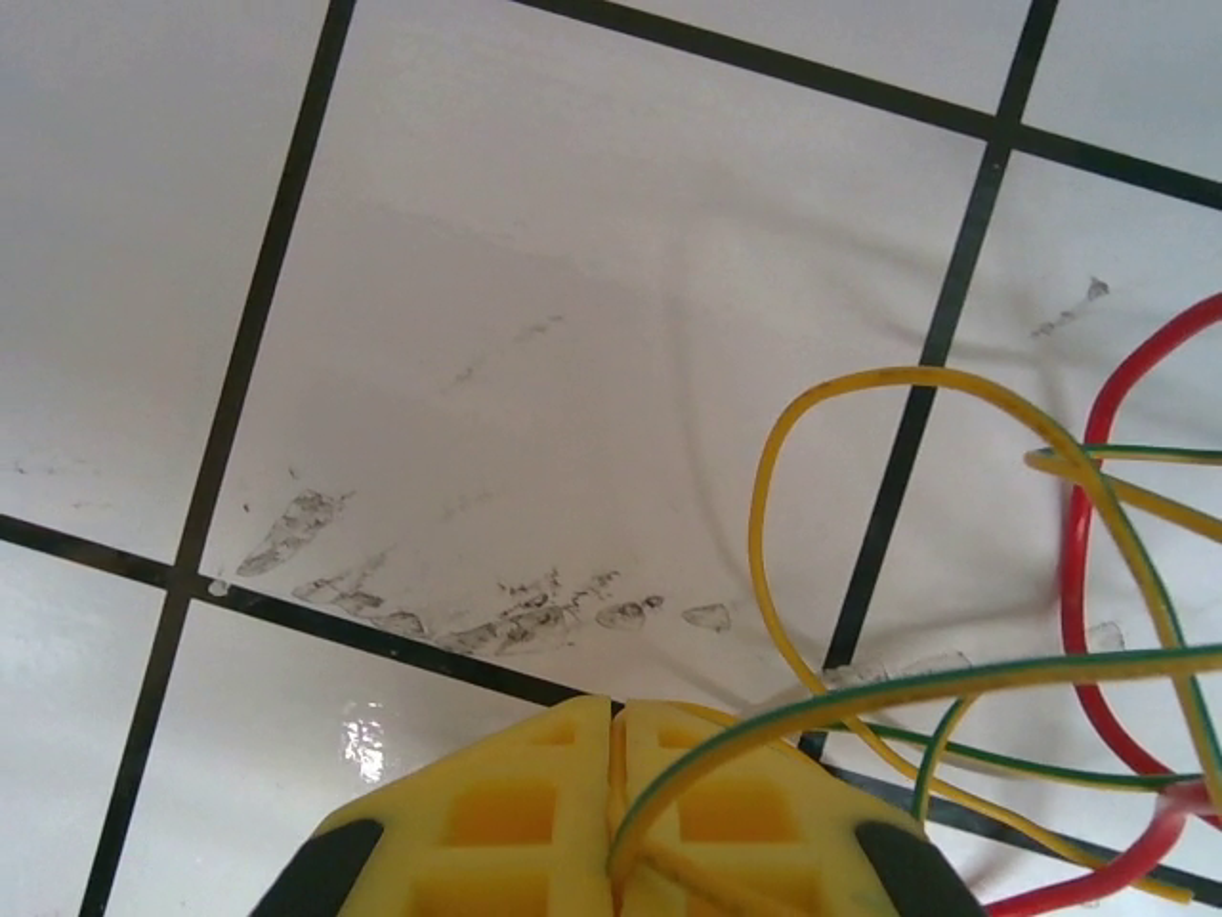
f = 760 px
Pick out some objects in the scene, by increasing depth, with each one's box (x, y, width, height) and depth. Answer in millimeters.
- red wire: [1060, 294, 162, 482]; 110 mm
- red wire: [987, 781, 222, 136]; 113 mm

